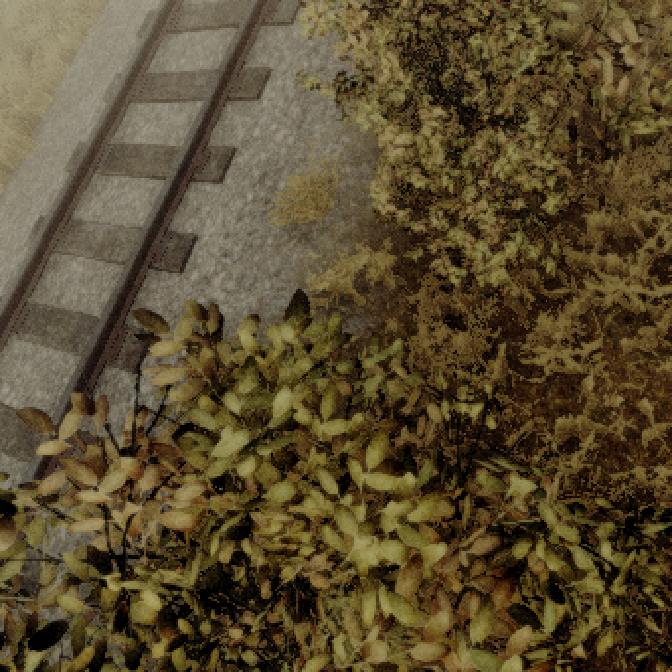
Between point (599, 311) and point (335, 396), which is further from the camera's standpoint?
point (599, 311)

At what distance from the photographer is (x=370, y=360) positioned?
364cm

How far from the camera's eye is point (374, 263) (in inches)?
223

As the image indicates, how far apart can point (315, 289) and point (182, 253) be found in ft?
4.90

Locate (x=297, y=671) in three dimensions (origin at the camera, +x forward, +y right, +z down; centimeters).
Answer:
(276, -14, 139)

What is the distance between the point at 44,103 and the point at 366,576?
890cm

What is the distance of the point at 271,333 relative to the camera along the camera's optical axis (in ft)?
9.44

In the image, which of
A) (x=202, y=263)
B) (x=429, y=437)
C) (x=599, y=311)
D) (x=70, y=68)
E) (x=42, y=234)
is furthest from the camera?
(x=70, y=68)

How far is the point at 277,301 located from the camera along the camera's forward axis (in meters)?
5.88

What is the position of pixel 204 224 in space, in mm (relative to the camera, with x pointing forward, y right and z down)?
(6473, -1289, -1139)

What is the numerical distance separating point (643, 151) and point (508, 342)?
6.24 ft

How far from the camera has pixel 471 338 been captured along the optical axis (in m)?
4.94

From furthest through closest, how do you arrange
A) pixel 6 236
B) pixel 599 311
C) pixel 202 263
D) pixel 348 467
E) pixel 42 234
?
pixel 6 236
pixel 42 234
pixel 202 263
pixel 599 311
pixel 348 467

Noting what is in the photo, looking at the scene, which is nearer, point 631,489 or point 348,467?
point 348,467

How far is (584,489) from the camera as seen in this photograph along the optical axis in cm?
461

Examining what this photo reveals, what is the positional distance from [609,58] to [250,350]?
3.13 m

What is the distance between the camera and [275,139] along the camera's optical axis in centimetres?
655

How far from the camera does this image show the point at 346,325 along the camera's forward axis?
5.72 m

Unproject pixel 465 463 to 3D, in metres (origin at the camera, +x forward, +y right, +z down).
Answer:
(5.01, 1.05, 1.00)

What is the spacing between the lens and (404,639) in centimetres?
255

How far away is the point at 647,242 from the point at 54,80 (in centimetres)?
877

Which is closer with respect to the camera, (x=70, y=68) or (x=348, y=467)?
(x=348, y=467)

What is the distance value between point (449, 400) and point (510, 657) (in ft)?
7.83
